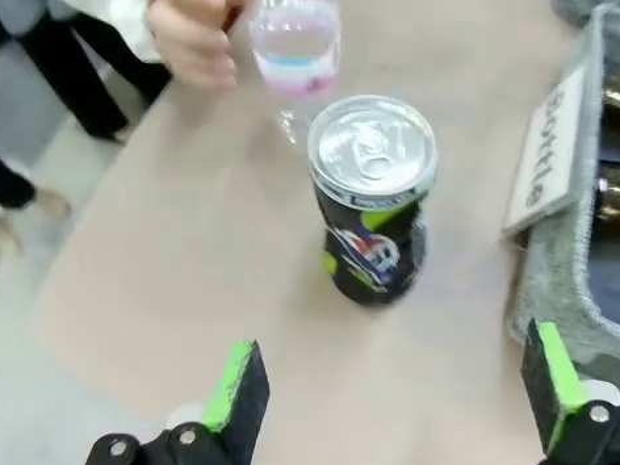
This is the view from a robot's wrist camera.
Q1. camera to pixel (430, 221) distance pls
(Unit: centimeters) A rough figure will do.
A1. 32 cm

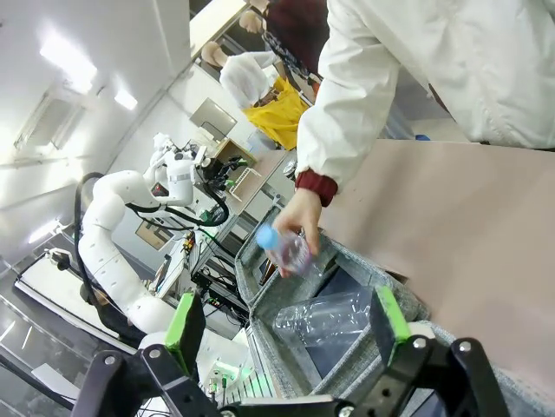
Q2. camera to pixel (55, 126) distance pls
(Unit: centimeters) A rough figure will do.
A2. 242 cm

